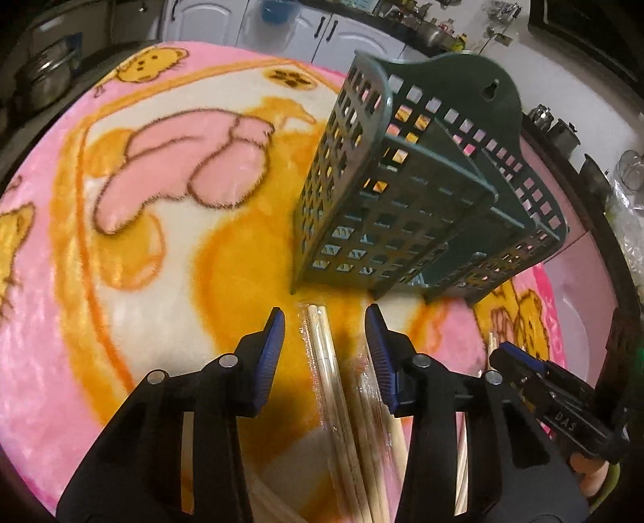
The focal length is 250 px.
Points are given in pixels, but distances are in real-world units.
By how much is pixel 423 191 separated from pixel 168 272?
0.139 m

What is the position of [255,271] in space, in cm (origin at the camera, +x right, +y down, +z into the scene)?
(-4.0, 0.9, 14.7)

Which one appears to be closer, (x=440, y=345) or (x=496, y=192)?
(x=496, y=192)

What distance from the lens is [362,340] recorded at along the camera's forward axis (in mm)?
148

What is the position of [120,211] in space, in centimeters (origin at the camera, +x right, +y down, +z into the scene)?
(-14.0, -3.1, 12.9)

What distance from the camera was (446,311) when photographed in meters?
0.186

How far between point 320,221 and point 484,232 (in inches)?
3.96

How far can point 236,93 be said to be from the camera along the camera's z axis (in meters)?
0.248

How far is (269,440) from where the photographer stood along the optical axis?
10.0cm

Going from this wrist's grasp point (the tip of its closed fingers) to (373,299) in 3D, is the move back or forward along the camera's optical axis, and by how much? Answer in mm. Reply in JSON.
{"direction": "forward", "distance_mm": 36}

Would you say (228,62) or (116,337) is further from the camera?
(228,62)

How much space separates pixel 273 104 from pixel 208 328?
26.0 cm

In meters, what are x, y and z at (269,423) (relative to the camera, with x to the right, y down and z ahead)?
(-0.027, 0.087, 0.105)

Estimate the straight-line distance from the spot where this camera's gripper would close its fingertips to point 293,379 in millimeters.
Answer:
37

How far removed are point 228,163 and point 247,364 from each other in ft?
0.537

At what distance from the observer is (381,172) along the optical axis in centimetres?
7.8

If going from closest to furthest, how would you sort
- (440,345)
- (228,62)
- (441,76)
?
(441,76)
(440,345)
(228,62)

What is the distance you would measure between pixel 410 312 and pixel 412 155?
0.129 metres

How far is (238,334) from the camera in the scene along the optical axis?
124 mm

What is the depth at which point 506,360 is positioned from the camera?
14.4 cm

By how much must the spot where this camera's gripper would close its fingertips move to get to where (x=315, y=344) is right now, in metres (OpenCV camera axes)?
(-0.003, 0.016, 0.004)

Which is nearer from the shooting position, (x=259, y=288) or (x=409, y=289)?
(x=259, y=288)

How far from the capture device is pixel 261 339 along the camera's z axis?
91mm

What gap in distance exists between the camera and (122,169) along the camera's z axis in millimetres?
144

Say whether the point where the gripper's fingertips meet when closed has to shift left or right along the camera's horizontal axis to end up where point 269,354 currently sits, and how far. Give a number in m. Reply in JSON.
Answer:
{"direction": "left", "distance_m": 0.020}

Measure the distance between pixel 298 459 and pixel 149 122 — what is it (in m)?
0.301

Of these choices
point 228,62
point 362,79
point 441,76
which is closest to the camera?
point 362,79
